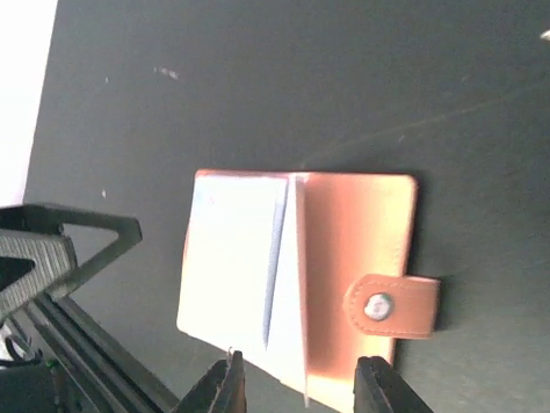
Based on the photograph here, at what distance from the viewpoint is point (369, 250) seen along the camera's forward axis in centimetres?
19.7

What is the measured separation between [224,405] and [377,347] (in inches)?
4.89

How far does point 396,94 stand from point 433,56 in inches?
0.86

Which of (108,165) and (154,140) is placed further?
(108,165)

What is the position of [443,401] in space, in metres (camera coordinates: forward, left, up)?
(0.169, -0.065, -0.075)

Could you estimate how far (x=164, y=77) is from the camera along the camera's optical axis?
14.19 inches

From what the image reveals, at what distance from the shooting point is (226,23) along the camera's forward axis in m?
0.31

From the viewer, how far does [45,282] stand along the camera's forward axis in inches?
7.87

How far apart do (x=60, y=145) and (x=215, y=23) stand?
0.948 feet

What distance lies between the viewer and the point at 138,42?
402 mm

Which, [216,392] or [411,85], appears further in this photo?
[411,85]

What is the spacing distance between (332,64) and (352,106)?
2.8cm

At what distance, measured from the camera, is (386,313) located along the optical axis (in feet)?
0.52

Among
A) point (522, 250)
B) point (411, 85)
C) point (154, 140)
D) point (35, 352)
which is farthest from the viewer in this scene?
point (35, 352)

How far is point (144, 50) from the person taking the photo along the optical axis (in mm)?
392

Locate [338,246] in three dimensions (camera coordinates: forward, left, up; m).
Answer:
(0.206, -0.029, -0.018)

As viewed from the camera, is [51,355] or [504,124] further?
[51,355]

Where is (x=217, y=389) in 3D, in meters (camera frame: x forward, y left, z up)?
(0.077, 0.010, -0.031)

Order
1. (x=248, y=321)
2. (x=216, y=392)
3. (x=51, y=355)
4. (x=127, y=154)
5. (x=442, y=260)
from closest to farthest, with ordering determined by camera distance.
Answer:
(x=216, y=392) → (x=442, y=260) → (x=248, y=321) → (x=127, y=154) → (x=51, y=355)

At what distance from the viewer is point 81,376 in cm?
38.8

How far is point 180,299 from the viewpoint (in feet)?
1.01

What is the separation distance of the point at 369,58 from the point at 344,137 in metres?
0.04

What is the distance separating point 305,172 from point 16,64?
0.57 m
